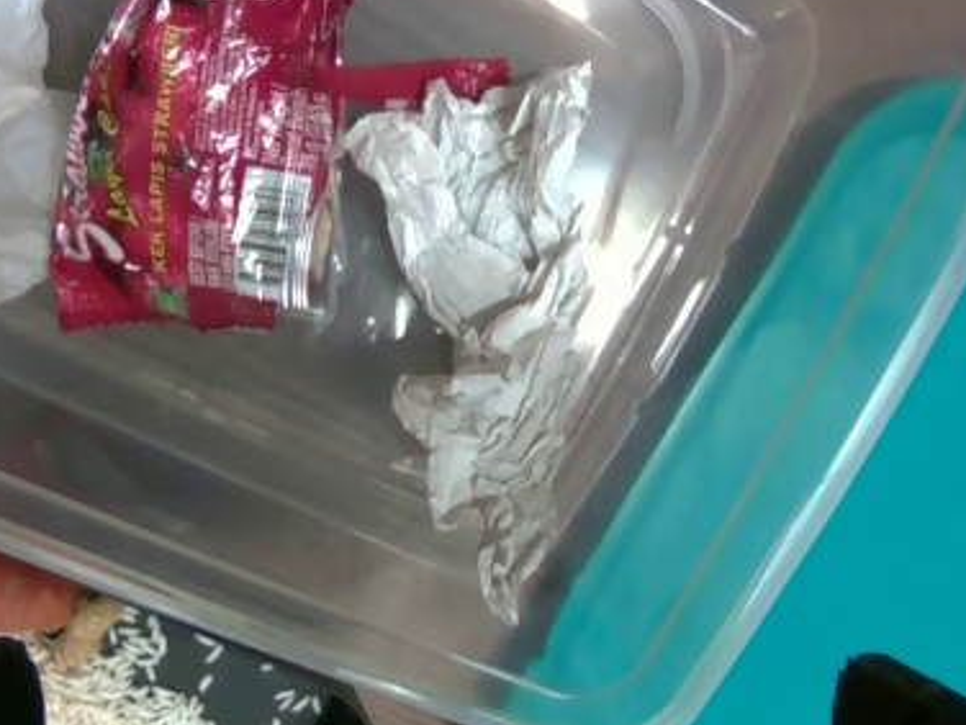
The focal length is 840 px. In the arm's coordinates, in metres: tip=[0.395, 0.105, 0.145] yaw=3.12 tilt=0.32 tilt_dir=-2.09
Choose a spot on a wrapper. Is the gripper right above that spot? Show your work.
Wrapper: at (211, 132)
Spot straight below the gripper: (356, 420)
Offset right in the picture ~ -0.035 m
Offset up in the picture ~ 0.076 m
Picture right, in the arm's axes = (cos(yaw), sin(yaw)) = (cos(3.12), sin(3.12)) = (-1.000, 0.022)
Picture up, in the arm's axes = (-sin(yaw), cos(yaw)) = (-0.022, -1.000)
Move = offset right * picture right + offset up * picture up = -0.035 * (-1.000, 0.022) + 0.076 * (-0.022, -1.000) = (0.033, -0.077) m
Goal = tip + move = (0.395, 0.105) + (0.033, -0.077) = (0.428, 0.028) m
Distance to move = sqrt(0.033**2 + (-0.077)**2) = 0.084 m
Lined up (within 0.02 m)? 0.084 >= 0.02, so no
